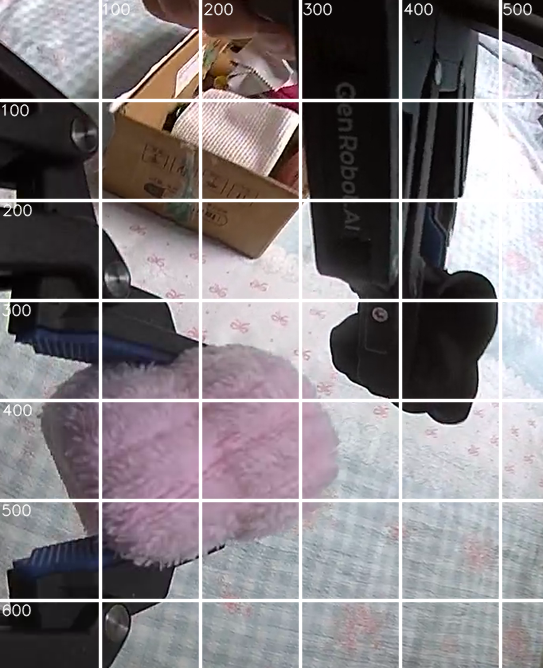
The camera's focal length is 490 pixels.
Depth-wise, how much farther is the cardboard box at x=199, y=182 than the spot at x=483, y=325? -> roughly 0.238 metres
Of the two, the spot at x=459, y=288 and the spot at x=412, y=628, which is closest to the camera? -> the spot at x=459, y=288
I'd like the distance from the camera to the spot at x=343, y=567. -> roughly 0.366 metres
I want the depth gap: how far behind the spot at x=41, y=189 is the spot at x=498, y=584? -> roughly 0.345 metres
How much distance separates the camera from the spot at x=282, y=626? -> roughly 0.325 metres
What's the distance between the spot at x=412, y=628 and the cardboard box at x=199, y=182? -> roughly 0.426 metres
